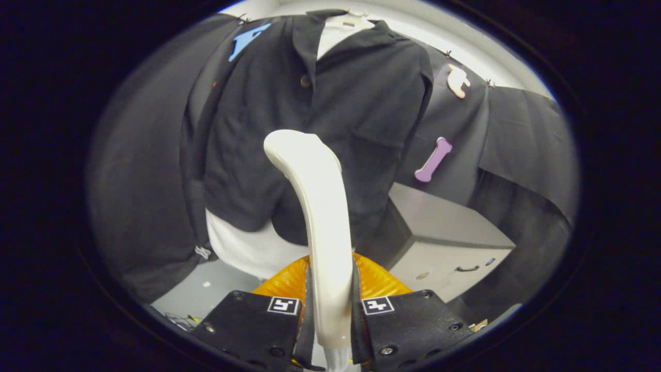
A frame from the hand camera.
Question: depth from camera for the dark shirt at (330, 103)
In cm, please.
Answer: 22.6cm

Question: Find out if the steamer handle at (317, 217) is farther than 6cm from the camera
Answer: yes

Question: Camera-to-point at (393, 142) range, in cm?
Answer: 25.2cm

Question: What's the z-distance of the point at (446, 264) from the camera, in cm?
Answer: 26.7cm

